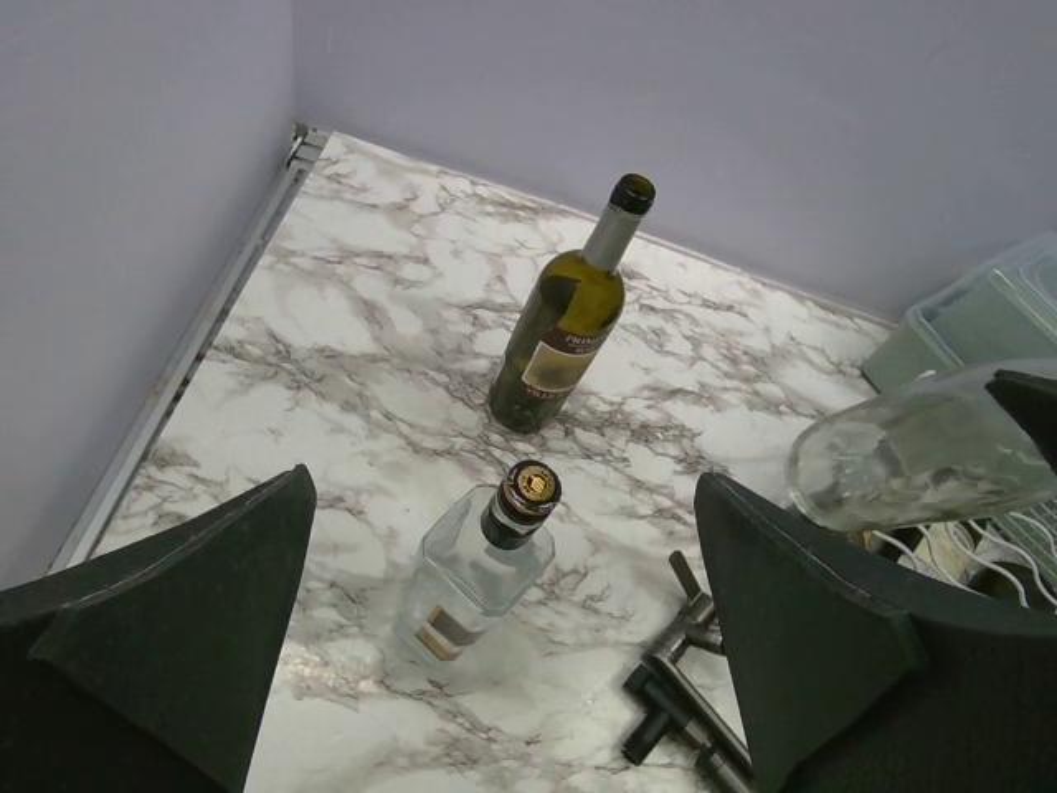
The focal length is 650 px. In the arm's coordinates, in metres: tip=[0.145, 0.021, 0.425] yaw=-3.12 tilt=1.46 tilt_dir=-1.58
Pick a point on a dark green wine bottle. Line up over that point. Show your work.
Dark green wine bottle: at (573, 306)
Going straight down, the gripper lands at: (364, 722)
Offset right in the image ~ 0.108 m
Offset up in the image ~ 0.279 m
Image right, in the arm's axes = (cos(yaw), sin(yaw)) = (cos(-3.12), sin(-3.12)) = (-1.000, -0.022)
Image up, in the arm's axes = (-sin(yaw), cos(yaw)) = (0.022, -1.000)
Move = offset right * image right + offset up * image up = 0.108 * (-1.000, -0.022) + 0.279 * (0.022, -1.000) = (-0.102, -0.281) m
Goal = tip + move = (0.145, 0.021) + (-0.102, -0.281) = (0.043, -0.260) m
Distance to move = sqrt((-0.102)**2 + (-0.281)**2) = 0.299 m
Lined up before moving (within 0.02 m)? 0.299 >= 0.02, so no
